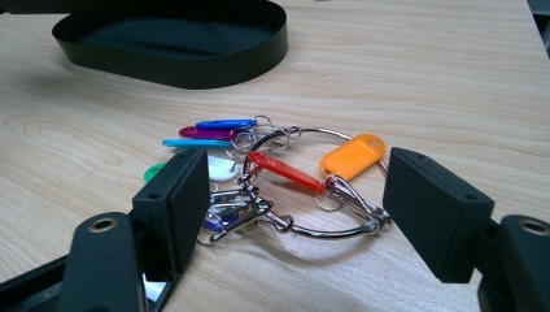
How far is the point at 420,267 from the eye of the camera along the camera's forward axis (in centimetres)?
13.1

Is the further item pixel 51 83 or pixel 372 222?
pixel 51 83

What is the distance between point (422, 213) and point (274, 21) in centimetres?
30.3

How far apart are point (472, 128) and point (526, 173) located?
0.144ft

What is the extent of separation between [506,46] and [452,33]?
5.2 centimetres

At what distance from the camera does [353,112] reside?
0.217 m

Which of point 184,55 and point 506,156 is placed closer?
point 506,156

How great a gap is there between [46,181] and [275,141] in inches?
6.32

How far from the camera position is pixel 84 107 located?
0.256 meters

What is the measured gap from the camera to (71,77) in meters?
0.300

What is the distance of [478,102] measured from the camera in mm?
214

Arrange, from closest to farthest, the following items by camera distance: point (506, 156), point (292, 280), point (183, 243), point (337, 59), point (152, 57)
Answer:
point (183, 243) < point (292, 280) < point (506, 156) < point (152, 57) < point (337, 59)

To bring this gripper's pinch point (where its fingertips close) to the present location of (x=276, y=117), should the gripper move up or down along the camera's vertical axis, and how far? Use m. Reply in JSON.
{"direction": "up", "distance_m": 0.036}

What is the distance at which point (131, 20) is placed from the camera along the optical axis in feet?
1.342

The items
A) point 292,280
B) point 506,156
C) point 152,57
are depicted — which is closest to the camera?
point 292,280

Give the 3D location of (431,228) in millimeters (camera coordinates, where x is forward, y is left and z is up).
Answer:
(76, -42, -19)

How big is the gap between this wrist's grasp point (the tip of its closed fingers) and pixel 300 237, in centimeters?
5.0

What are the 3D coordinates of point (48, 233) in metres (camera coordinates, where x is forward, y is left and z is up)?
(0.162, 0.131, -0.045)

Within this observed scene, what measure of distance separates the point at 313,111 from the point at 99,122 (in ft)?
0.588

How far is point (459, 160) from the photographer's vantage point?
6.90 inches

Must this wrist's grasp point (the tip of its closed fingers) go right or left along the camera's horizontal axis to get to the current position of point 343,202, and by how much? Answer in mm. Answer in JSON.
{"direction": "right", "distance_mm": 29}

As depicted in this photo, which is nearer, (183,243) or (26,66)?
(183,243)

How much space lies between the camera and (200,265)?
0.464ft

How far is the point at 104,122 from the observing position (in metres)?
0.236

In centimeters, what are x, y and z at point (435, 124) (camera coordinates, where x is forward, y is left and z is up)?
(20.1, -11.5, 2.3)

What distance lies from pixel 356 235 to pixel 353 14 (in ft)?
1.040

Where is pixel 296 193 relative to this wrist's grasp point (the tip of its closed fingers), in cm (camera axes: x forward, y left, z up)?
(5.5, -0.4, -1.5)
